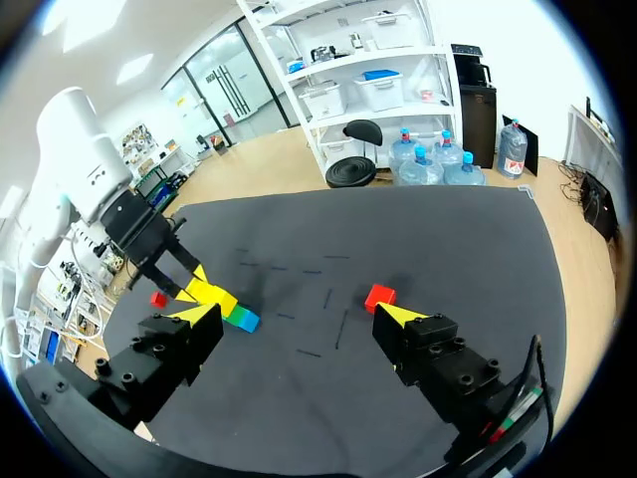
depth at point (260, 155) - 286.8 cm.
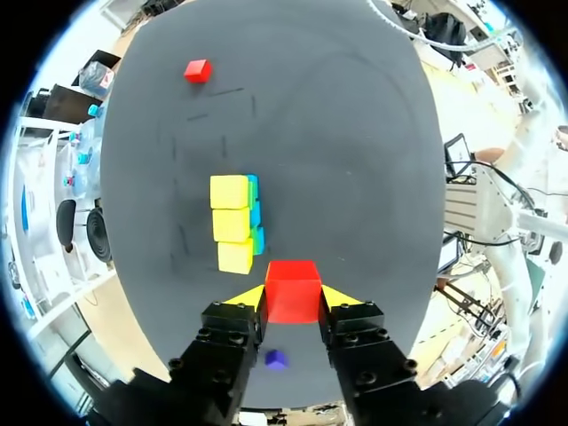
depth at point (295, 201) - 25.4 cm.
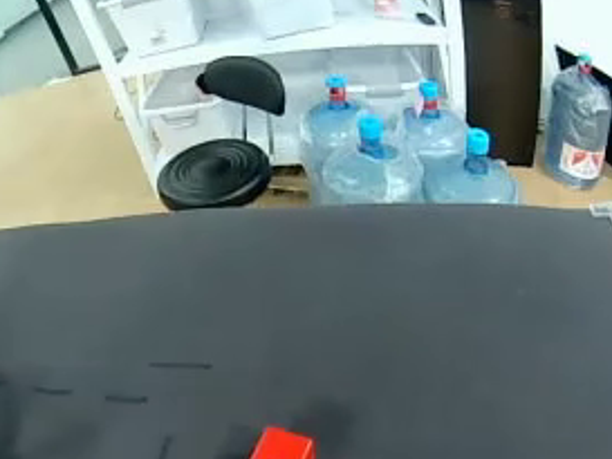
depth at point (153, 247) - 43.1 cm.
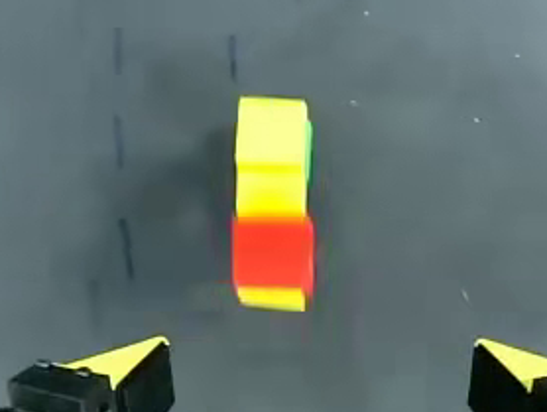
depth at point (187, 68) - 26.8 cm.
